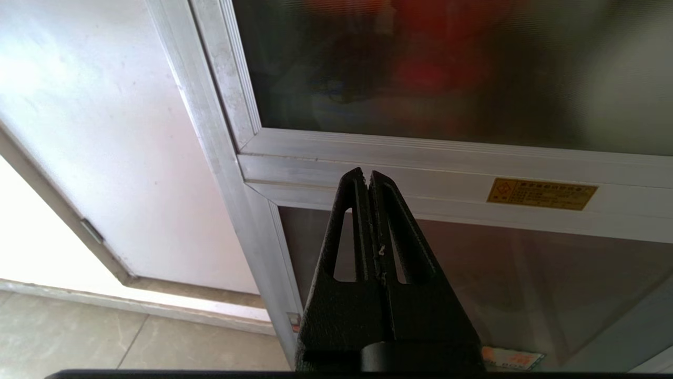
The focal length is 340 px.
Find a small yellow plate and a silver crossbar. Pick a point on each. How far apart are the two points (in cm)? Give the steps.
Small yellow plate: pixel (541, 193), depth: about 32.8 cm
Silver crossbar: pixel (420, 168), depth: about 33.6 cm
Gap across the image: about 11.8 cm
Depth gap = 33.6 - 32.8 = 0.8 cm
Distance = sqrt(gap across the image^2 + depth gap^2) = sqrt(11.8^2 + 0.8^2) = 11.8 cm
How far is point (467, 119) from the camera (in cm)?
30.5
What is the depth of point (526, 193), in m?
0.333
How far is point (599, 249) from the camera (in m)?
0.369
